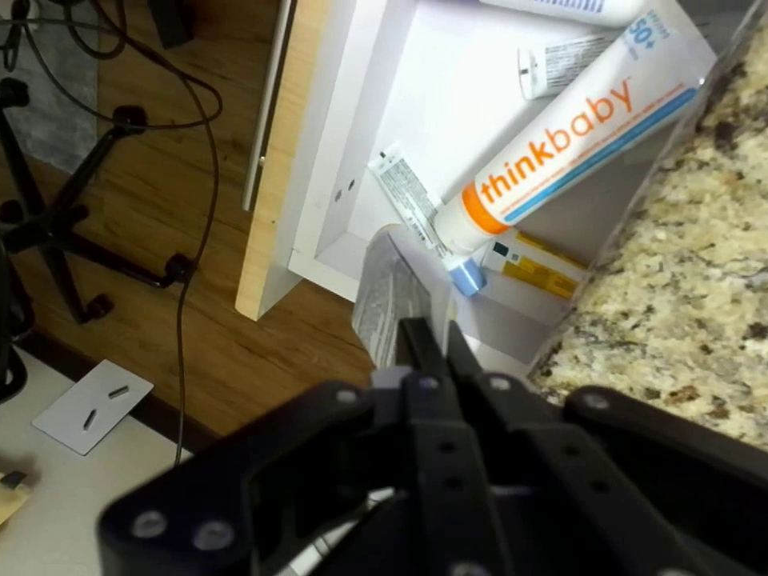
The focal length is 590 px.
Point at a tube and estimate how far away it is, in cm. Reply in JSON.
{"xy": [626, 97], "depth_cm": 27.7}
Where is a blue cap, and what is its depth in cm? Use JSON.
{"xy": [466, 274], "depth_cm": 38.2}
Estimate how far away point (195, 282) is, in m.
1.56
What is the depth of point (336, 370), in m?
1.48
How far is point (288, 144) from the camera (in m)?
0.33
